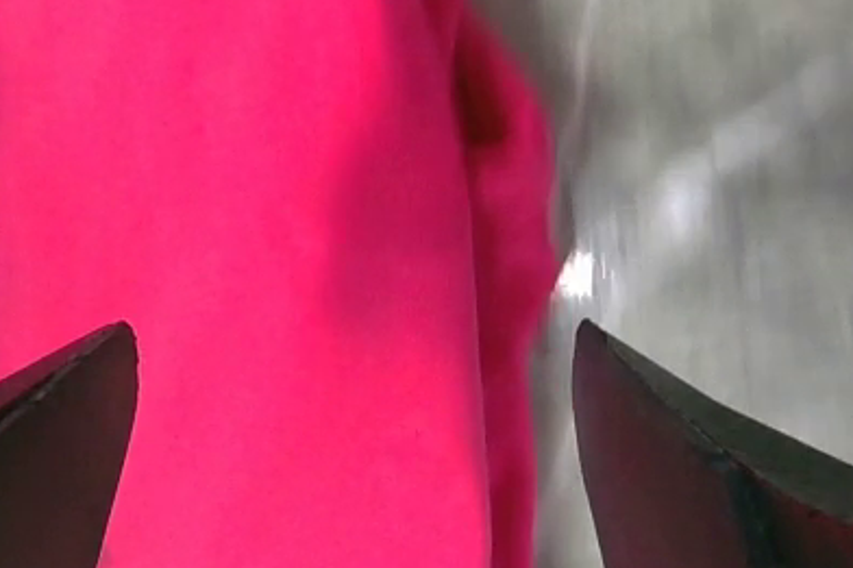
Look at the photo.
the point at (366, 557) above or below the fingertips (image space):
below
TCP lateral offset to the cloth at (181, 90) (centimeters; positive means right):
-3.9
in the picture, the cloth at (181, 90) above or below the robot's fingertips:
above
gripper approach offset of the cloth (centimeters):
6.5
